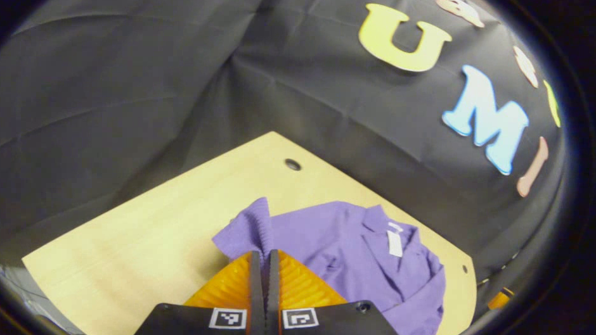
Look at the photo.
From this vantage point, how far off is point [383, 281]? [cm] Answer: 33.1 centimetres
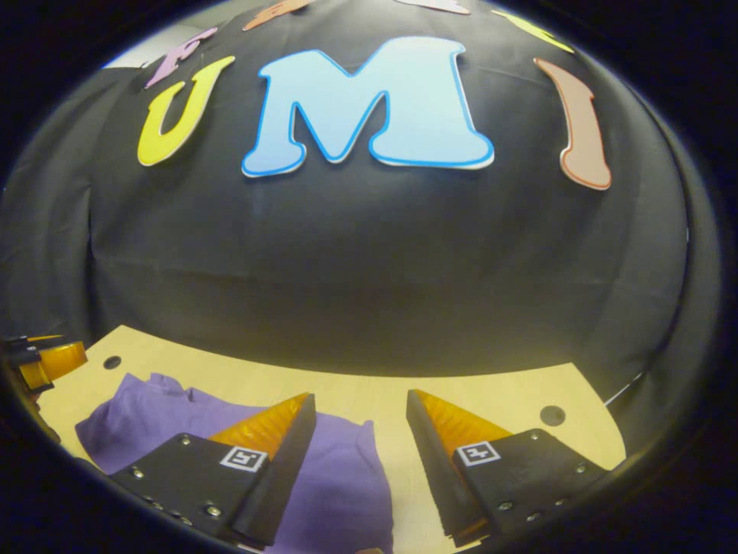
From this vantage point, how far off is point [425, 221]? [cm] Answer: 28.8 centimetres
